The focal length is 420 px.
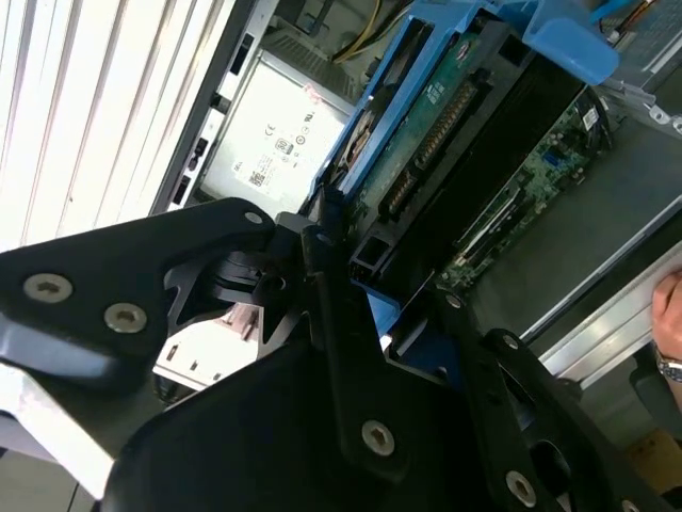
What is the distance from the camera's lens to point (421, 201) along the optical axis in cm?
12.0

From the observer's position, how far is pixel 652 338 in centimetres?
59.6

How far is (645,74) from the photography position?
0.29 meters

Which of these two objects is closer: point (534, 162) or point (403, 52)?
point (403, 52)

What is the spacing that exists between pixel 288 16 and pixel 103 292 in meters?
0.25

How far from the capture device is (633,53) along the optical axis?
0.32m

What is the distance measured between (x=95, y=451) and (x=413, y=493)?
48mm

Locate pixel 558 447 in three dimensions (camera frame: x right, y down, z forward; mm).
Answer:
(50, 44, 95)

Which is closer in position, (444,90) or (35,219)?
(444,90)

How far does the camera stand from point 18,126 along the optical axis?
475mm

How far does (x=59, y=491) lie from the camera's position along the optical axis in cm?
112.0

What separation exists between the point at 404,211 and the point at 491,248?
419 millimetres

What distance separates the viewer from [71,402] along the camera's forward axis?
64 mm

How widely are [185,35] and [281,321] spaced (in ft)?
1.36

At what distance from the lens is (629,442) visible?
2.08 meters

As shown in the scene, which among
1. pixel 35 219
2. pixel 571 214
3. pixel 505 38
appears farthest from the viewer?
pixel 35 219

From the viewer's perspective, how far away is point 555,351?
62.2 centimetres

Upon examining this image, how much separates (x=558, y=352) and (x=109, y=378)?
26.56 inches

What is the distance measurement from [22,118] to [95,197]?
11.0cm

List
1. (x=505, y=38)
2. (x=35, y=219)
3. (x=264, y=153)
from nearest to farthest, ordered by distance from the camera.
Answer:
(x=505, y=38) → (x=264, y=153) → (x=35, y=219)

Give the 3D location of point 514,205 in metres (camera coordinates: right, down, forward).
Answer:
(0.168, -0.046, 0.406)

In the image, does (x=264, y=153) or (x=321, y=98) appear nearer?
(x=321, y=98)

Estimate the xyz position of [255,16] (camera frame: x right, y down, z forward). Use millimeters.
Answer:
(-52, -146, 260)
